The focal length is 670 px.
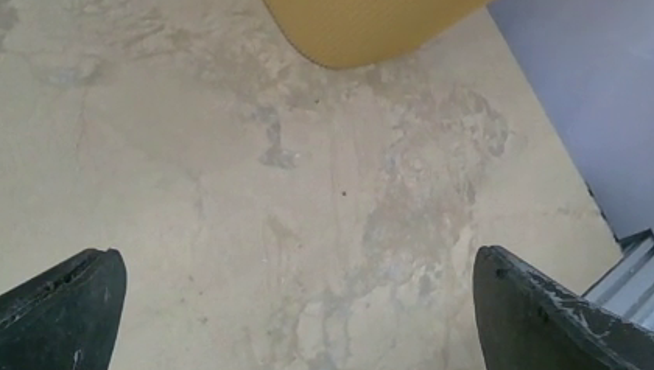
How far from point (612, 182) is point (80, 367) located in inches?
30.07

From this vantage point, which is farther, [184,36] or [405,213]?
[405,213]

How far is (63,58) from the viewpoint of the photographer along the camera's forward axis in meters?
0.472

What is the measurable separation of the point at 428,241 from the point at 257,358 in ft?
0.644

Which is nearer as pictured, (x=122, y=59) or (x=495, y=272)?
(x=495, y=272)

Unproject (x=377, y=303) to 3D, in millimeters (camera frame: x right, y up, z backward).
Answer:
(41, -96, -547)

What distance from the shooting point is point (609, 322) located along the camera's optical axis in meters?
0.099

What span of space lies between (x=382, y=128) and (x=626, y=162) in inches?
12.98

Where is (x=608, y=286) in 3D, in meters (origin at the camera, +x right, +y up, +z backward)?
(0.293, -0.106, -0.702)

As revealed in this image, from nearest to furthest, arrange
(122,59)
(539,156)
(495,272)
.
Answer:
(495,272), (122,59), (539,156)

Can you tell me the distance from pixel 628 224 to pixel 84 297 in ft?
2.545

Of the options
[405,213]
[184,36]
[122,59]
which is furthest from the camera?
[405,213]

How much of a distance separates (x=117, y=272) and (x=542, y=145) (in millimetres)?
653

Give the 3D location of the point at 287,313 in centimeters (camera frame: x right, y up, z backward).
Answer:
(-3.0, -9.5, -50.3)

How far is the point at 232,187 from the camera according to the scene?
512 mm

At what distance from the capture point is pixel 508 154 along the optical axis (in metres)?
0.694

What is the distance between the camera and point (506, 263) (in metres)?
0.128

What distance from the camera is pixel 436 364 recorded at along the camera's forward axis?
560 millimetres

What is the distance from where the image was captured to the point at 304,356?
499mm

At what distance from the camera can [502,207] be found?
66.3 cm

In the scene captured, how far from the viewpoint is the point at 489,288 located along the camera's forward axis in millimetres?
134

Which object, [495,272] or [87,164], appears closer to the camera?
[495,272]

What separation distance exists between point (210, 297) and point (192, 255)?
32 mm
